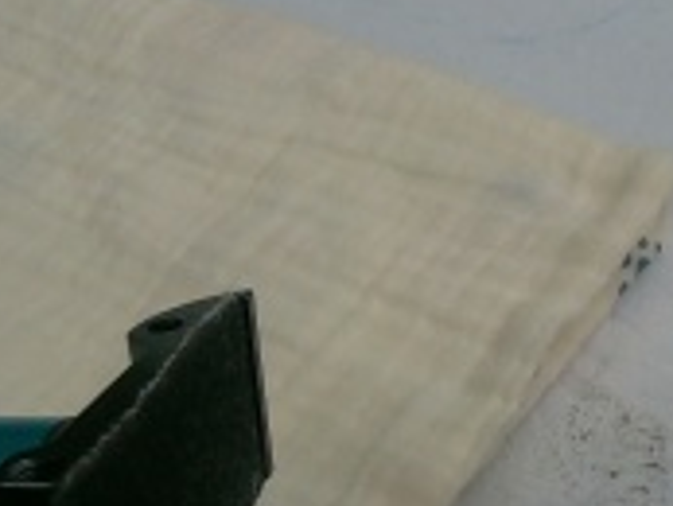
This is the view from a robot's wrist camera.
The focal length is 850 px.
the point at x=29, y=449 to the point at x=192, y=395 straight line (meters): 0.016
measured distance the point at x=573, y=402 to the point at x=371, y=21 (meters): 0.131
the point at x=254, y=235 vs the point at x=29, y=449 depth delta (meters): 0.110
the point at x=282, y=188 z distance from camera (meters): 0.199
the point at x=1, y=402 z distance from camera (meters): 0.172
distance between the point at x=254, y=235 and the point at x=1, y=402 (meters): 0.058
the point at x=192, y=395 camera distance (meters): 0.090
